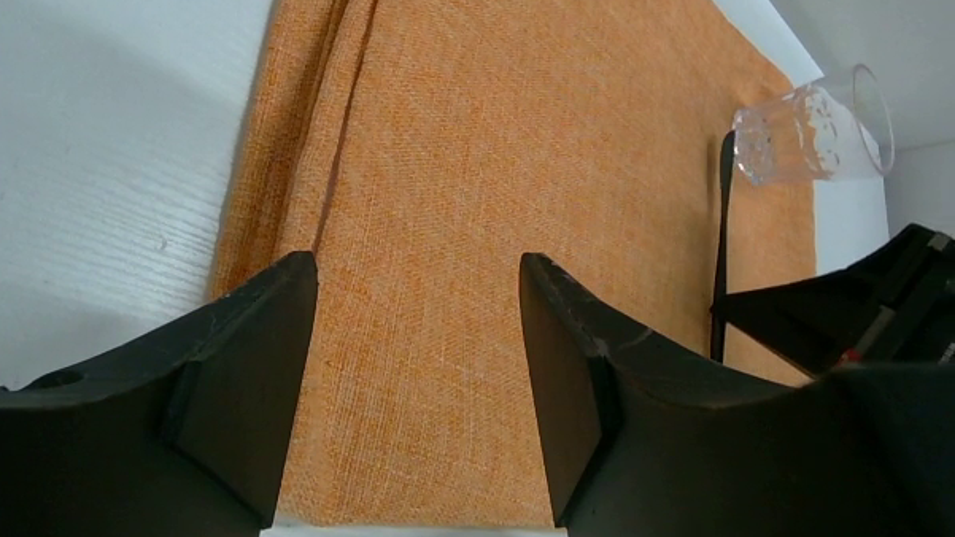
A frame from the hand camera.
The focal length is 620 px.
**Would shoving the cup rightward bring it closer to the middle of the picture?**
no

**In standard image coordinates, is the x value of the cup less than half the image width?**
no

